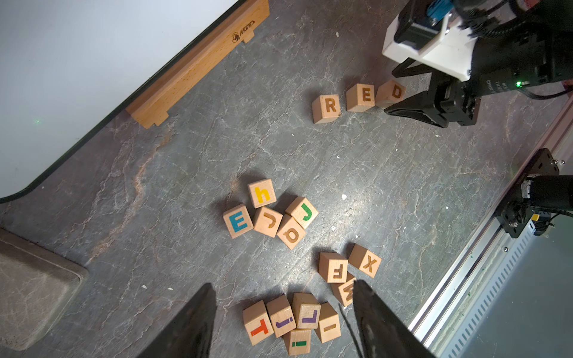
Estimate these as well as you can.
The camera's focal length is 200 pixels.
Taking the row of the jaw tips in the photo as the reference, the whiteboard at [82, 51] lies above it.
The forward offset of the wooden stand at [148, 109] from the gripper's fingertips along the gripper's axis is 14.1 cm.
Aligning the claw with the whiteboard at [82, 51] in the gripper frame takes 15.3 cm left and 9.9 cm up.
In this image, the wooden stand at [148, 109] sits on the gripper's left.
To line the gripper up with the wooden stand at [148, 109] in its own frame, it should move 13.3 cm left and 5.5 cm up.
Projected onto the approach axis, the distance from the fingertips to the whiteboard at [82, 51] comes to 11.4 cm.
